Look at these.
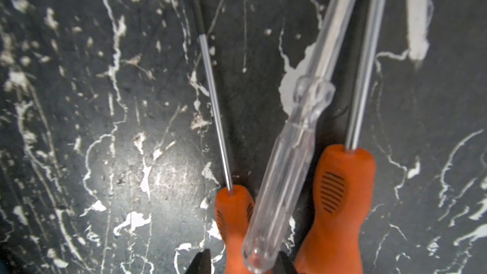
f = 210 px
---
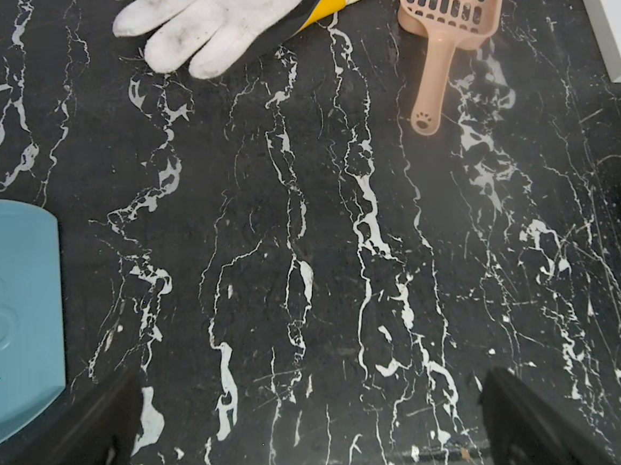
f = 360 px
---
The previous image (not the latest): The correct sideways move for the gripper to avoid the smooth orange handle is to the left.
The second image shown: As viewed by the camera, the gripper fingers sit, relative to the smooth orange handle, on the left.
